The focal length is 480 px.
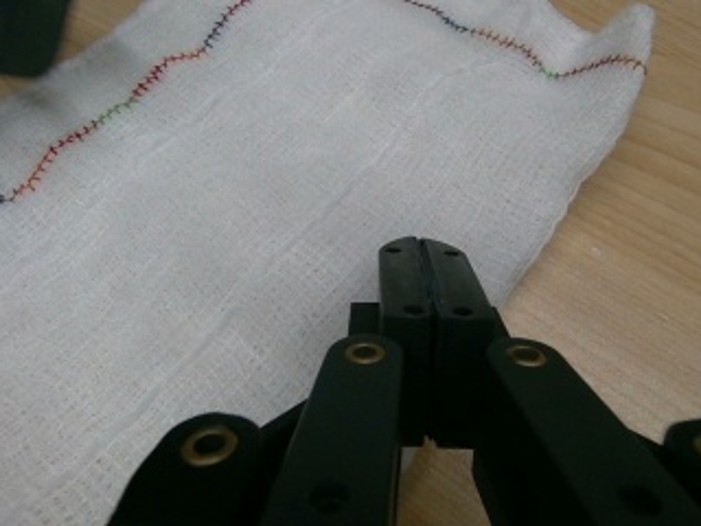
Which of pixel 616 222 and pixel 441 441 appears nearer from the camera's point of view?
pixel 441 441

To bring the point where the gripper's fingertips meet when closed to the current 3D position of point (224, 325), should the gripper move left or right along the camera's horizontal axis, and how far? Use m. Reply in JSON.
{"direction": "left", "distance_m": 0.040}

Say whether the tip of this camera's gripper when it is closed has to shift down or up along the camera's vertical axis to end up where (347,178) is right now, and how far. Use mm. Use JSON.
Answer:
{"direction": "up", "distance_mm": 27}

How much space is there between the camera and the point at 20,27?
11.2 cm

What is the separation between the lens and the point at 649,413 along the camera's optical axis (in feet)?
0.337

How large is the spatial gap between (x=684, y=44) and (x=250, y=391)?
18.0 centimetres

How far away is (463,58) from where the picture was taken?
143mm

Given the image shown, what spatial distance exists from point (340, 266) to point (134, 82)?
0.094 metres

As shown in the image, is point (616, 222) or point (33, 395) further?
point (616, 222)

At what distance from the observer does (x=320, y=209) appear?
10.9 centimetres

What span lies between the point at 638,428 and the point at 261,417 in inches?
3.22

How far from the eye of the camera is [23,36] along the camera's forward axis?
113 mm

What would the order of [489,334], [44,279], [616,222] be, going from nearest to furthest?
[489,334] < [44,279] < [616,222]

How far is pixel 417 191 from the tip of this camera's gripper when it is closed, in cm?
2.3

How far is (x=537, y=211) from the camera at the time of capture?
10.6cm

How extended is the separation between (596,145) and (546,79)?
0.030 meters

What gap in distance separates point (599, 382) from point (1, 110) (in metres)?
0.178

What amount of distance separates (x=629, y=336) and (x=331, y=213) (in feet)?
0.253

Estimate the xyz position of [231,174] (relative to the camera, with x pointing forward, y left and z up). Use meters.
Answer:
(0.116, 0.028, 0.021)

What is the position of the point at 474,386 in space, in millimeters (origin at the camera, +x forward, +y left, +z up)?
(74, -20, -19)

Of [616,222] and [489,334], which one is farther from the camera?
[616,222]

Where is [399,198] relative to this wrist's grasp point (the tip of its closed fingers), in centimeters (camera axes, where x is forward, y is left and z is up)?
(0.0, 0.4, 2.2)

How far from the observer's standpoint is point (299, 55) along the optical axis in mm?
144

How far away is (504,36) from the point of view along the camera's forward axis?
14.9cm

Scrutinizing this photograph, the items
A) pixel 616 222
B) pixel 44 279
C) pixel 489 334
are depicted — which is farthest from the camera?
pixel 616 222

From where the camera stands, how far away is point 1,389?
9.1 cm

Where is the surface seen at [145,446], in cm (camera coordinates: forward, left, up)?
(8.6, 3.6, -3.3)
